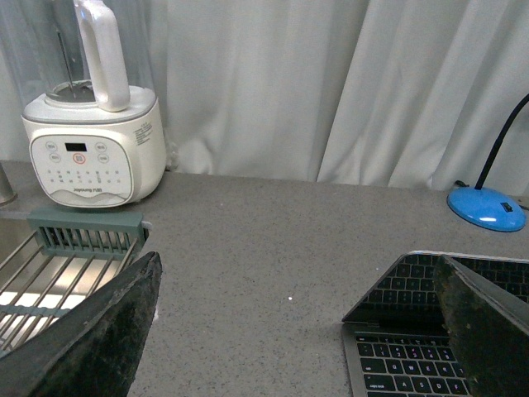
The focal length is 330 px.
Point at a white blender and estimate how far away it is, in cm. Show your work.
Location: (93, 133)
Opposite edges: (24, 109), (151, 87)
Span in pixels = √((151 − 24)² + (109 − 87)²) = 129 px
Real span ≈ 20.8 cm
Distance = focal length × real span / span in pixels = 330 × 20.8 / 129 = 53.2 cm
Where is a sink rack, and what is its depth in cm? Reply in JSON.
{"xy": [67, 265], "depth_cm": 56.8}
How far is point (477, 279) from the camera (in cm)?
8.3
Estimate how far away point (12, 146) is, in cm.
69.3
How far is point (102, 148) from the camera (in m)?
0.51
